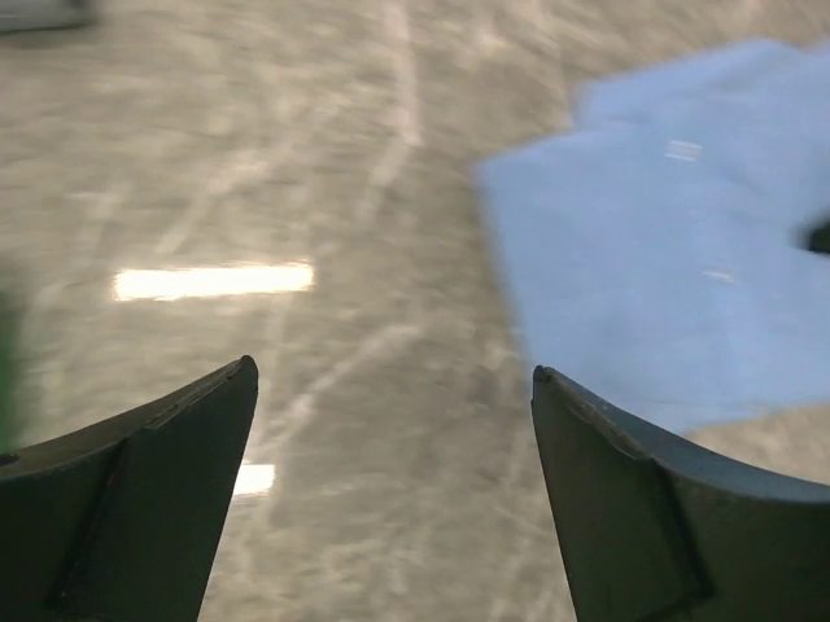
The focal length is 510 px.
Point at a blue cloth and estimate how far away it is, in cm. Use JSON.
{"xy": [662, 284], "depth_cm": 33.2}
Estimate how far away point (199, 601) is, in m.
0.114
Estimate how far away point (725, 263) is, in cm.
32.7
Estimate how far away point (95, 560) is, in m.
0.076
